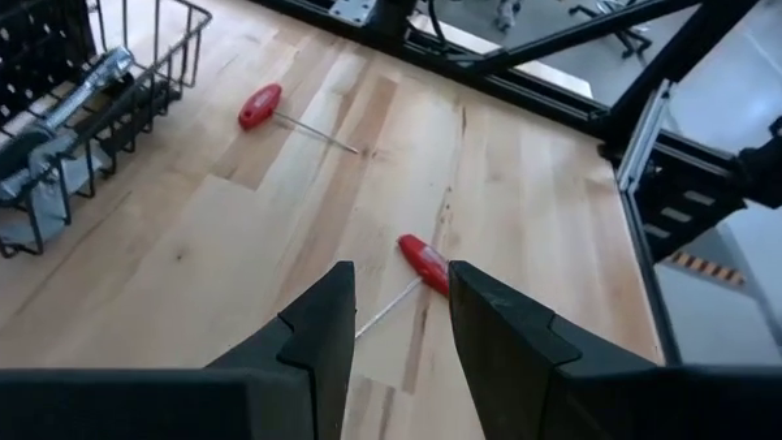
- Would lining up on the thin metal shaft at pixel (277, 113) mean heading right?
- no
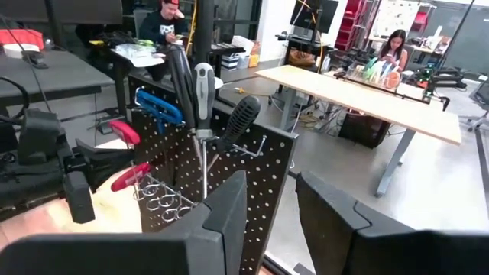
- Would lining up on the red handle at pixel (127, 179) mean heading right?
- no
